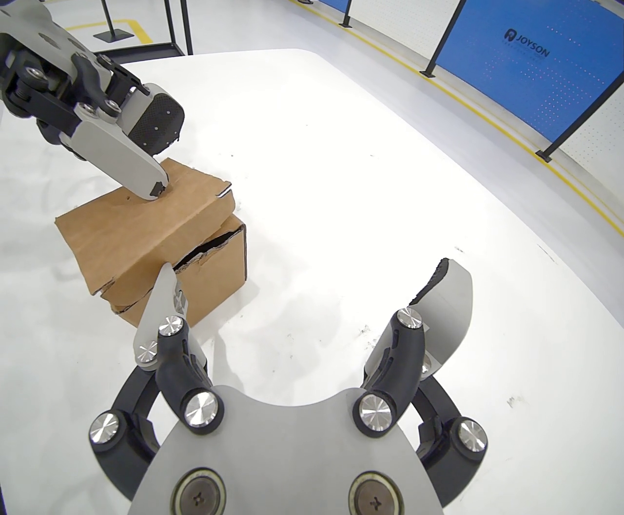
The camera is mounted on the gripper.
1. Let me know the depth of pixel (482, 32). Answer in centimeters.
Maybe 172.7 centimeters.
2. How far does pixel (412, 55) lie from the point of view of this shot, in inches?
Around 89.5 inches.
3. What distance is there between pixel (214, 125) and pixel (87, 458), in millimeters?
376 millimeters
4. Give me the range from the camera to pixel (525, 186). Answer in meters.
1.455 meters or so.
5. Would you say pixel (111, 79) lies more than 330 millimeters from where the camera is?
no
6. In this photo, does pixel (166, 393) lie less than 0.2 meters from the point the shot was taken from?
yes
